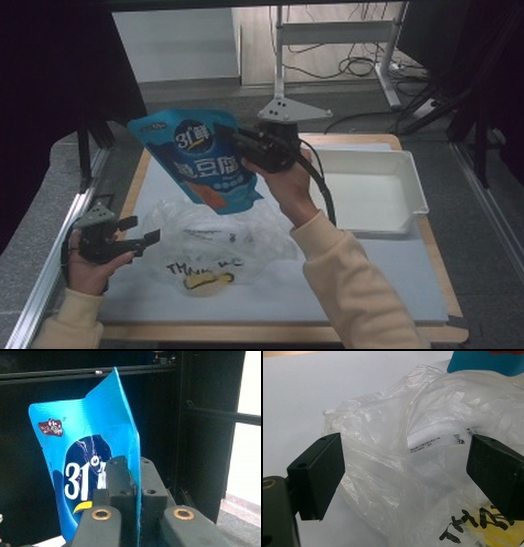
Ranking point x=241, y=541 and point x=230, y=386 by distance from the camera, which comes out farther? point x=241, y=541
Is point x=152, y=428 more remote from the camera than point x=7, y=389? yes
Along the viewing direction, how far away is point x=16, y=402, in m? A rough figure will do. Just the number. 1.0
